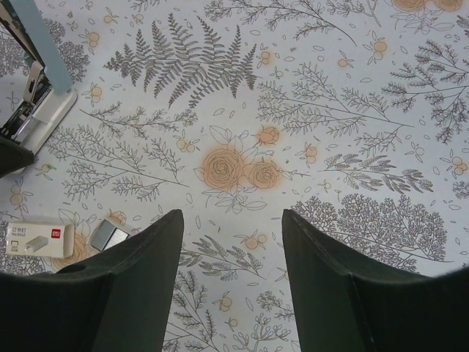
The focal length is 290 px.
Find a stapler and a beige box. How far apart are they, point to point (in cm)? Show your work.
Stapler: at (49, 95), depth ≈ 26.6 cm
Beige box: at (28, 238), depth ≈ 26.5 cm
Gap in the image plane ≈ 13.5 cm
Depth gap = 26.6 - 26.5 = 0.1 cm
Straight-line distance = √(gap in the image plane² + depth gap²) = √(13.5² + 0.1²) = 13.5 cm
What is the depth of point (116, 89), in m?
0.295
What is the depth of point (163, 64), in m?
0.296
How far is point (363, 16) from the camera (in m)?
0.294
